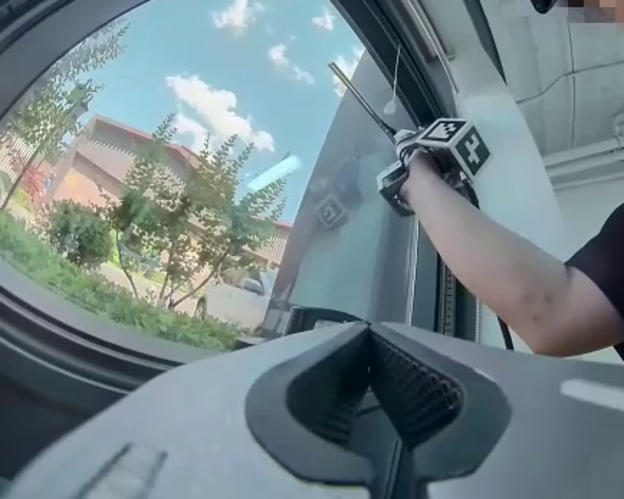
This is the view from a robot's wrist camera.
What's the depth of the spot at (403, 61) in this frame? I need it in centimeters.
Approx. 41.9 centimeters
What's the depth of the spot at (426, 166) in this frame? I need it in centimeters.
Approx. 26.5 centimeters
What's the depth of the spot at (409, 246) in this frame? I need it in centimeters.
Approx. 50.8 centimeters
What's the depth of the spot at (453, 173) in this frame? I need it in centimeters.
Approx. 25.3 centimeters
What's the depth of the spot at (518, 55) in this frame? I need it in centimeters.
Approx. 67.5 centimeters
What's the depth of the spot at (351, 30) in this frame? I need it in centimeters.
Approx. 40.9 centimeters
